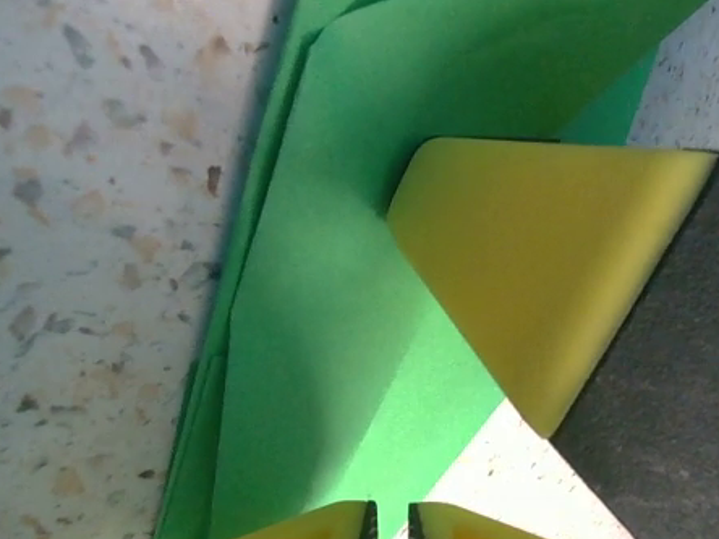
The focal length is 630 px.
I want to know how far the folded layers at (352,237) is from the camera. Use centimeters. Somewhere near 9.2 centimetres.
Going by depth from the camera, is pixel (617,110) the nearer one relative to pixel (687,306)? nope
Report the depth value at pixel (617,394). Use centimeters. Somewhere near 6.7 centimetres.
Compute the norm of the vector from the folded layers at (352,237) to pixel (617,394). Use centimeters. Straight line: 4.2 centimetres.
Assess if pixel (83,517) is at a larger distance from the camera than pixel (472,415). nope
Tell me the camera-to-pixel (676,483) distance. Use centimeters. 6.7 centimetres from the camera.
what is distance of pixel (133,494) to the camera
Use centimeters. About 8.4 centimetres.
